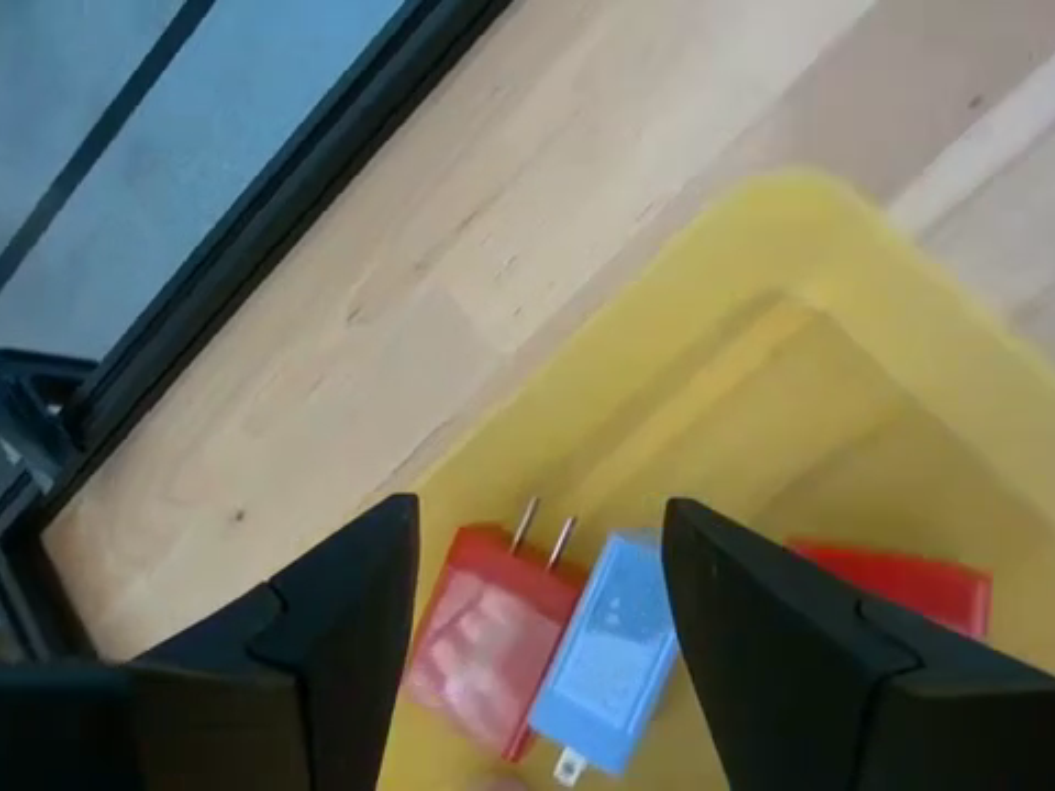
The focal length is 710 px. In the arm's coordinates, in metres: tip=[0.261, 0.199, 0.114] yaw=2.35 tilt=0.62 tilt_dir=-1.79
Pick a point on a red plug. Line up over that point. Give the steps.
Red plug: at (478, 640)
Where the gripper would land: (625, 522)
Gap right in the picture ≈ -0.048 m
Gap up in the picture ≈ -0.034 m
Picture right, in the arm's axes = (cos(yaw), sin(yaw)) = (cos(2.35), sin(2.35)) = (-0.703, 0.711)
Picture up, in the arm's axes = (-sin(yaw), cos(yaw)) = (-0.711, -0.703)
Move = gap right · picture right + gap up · picture up = -0.048 · (-0.703, 0.711) + (-0.034) · (-0.711, -0.703) = (0.058, -0.010) m
Goal = tip + move = (0.261, 0.199) + (0.058, -0.010) = (0.319, 0.189) m
Distance to move = √(0.058² + (-0.010)²) = 0.059 m
Lined up to begin with (within 0.02 m)? 0.059 ≥ 0.02, so no
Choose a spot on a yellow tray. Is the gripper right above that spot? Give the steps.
Yellow tray: at (796, 288)
Where the gripper would land: (625, 522)
Gap right in the picture ≈ 0.048 m
Gap up in the picture ≈ 0.068 m
Picture right, in the arm's axes = (cos(yaw), sin(yaw)) = (cos(2.35), sin(2.35)) = (-0.703, 0.711)
Picture up, in the arm's axes = (-sin(yaw), cos(yaw)) = (-0.711, -0.703)
Move = gap right · picture right + gap up · picture up = 0.048 · (-0.703, 0.711) + 0.068 · (-0.711, -0.703) = (-0.082, -0.014) m
Goal = tip + move = (0.261, 0.199) + (-0.082, -0.014) = (0.179, 0.185) m
Distance to move = √((-0.082)² + (-0.014)²) = 0.083 m
Lined up (within 0.02 m)? 0.083 ≥ 0.02, so no
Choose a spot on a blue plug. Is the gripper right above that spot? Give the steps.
Blue plug: at (609, 647)
Where the gripper would land: (625, 522)
Gap right in the picture ≈ -0.005 m
Gap up in the picture ≈ -0.030 m
Picture right, in the arm's axes = (cos(yaw), sin(yaw)) = (cos(2.35), sin(2.35)) = (-0.703, 0.711)
Picture up, in the arm's axes = (-sin(yaw), cos(yaw)) = (-0.711, -0.703)
Move = gap right · picture right + gap up · picture up = -0.005 · (-0.703, 0.711) + (-0.030) · (-0.711, -0.703) = (0.025, 0.018) m
Goal = tip + move = (0.261, 0.199) + (0.025, 0.018) = (0.286, 0.217) m
Distance to move = √(0.025² + 0.018²) = 0.031 m
Lined up (within 0.02 m)? 0.031 ≥ 0.02, so no
